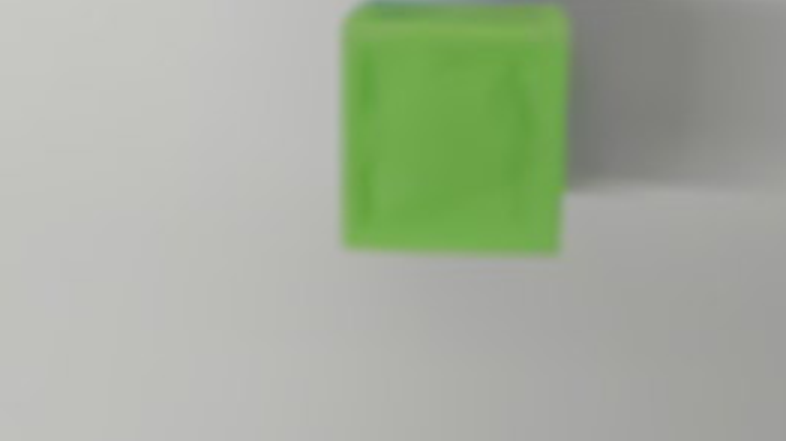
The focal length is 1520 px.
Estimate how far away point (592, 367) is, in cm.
48.5
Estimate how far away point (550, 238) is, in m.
0.37
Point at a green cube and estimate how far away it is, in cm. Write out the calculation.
Position in the image: (451, 82)
Edge pixels: (346, 129), (565, 129)
Apparent size = 565 - 346 = 219 px
Actual size ~ 5.2 cm
Distance from the camera = focal length * actual size / apparent size = 1520 * 5.2 / 219 = 36.1 cm
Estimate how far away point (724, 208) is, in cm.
47.1
